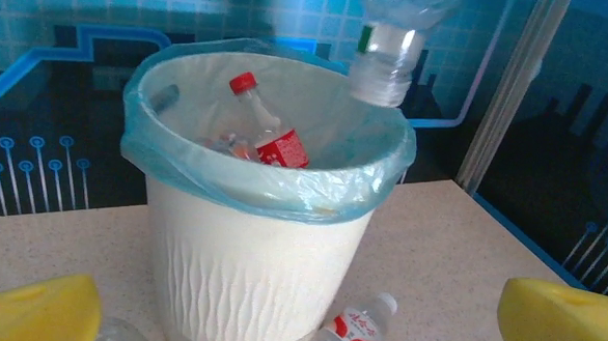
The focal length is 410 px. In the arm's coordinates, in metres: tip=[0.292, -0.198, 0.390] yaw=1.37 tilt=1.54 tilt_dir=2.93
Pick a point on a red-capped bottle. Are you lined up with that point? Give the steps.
Red-capped bottle: at (266, 131)
Spot straight below the gripper: below the image
Gap right in the image ≈ -0.010 m
Gap up in the image ≈ 0.363 m
Image right, in the arm's axes = (cos(yaw), sin(yaw)) = (cos(1.37), sin(1.37)) = (0.199, 0.980)
Image up, in the arm's axes = (-sin(yaw), cos(yaw)) = (-0.980, 0.199)
Move = gap right × image right + gap up × image up = -0.010 × (0.199, 0.980) + 0.363 × (-0.980, 0.199) = (-0.358, 0.062) m
Goal = tip + move = (0.292, -0.198) + (-0.358, 0.062) = (-0.066, -0.136) m
Distance to move = √((-0.358)² + 0.062²) = 0.363 m
Lined up (within 0.02 m)? 0.363 ≥ 0.02, so no
